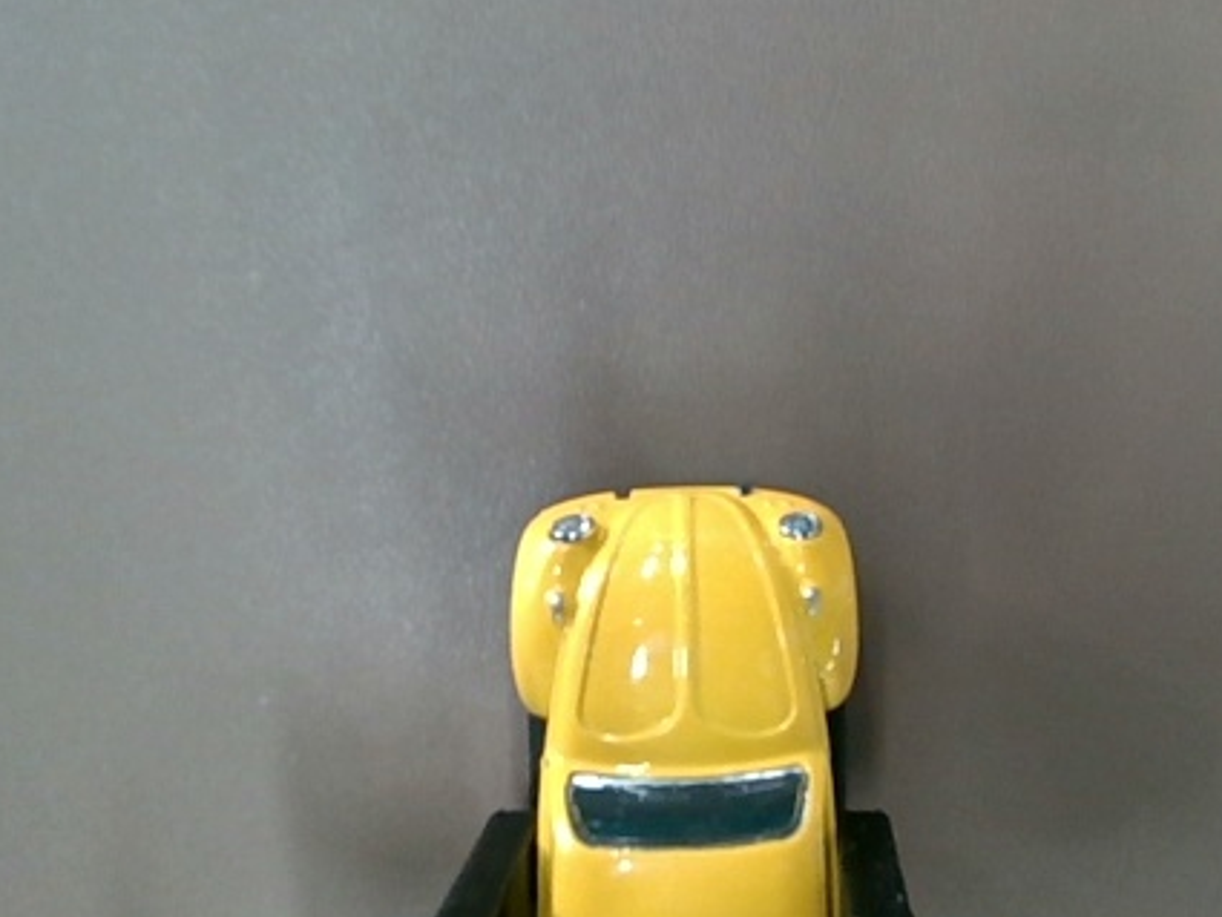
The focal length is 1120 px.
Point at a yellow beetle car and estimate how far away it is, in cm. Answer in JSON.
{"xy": [680, 616], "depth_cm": 13.8}
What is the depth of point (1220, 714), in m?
0.17
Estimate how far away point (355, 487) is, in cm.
16.0
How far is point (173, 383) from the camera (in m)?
0.16
